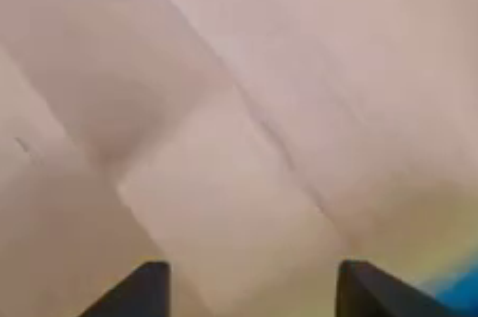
The breadth of the plain wood block seen at column 221, row 201 is about 1.7 inches.
Along the camera's viewing axis, the plain wood block seen at column 221, row 201 is 8.0 inches out.
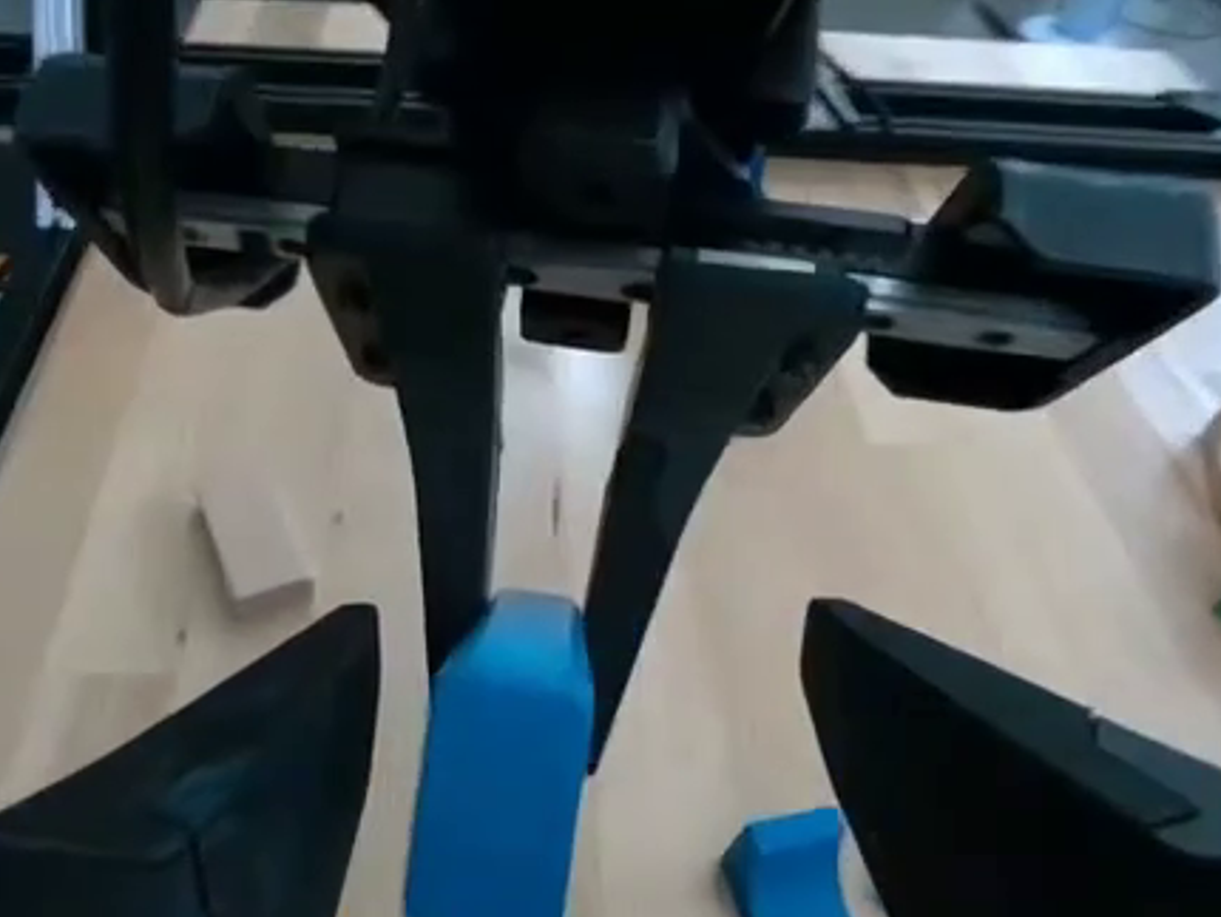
Along the camera's viewing axis, the plain wood block seen at column 265, row 572 is 13.1 inches out.
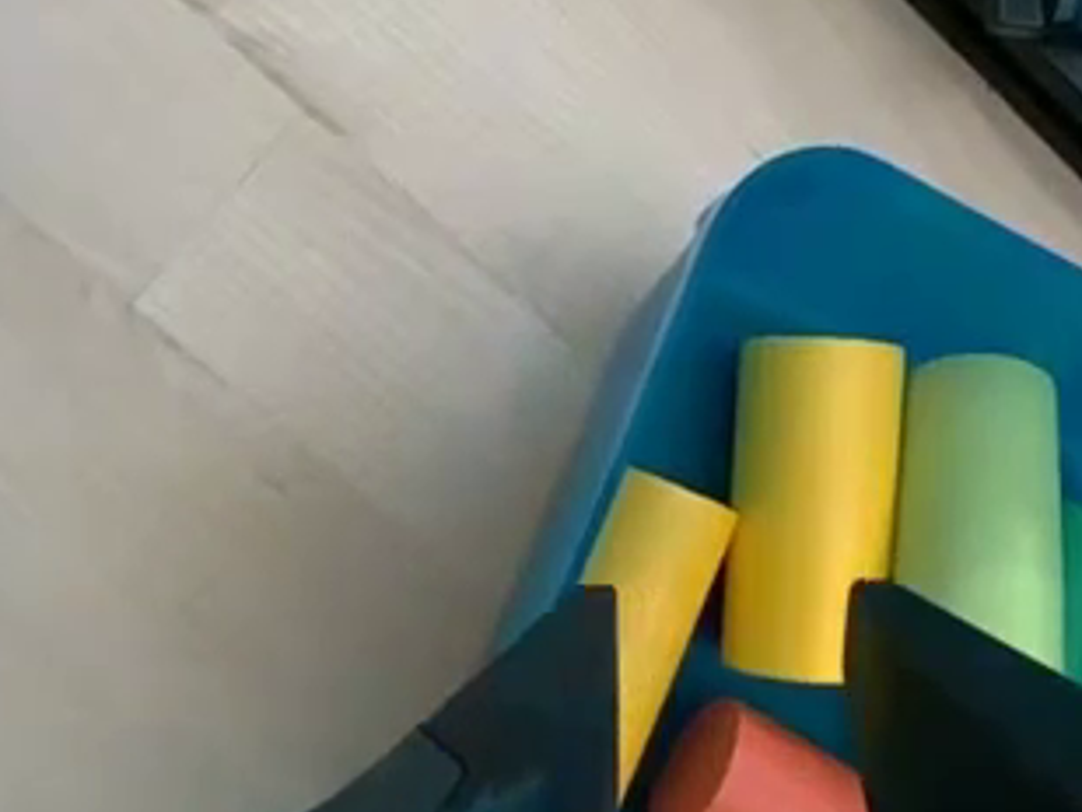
Along the camera's viewing axis, the cylinder seen at column 817, row 383 is 8.0 inches out.
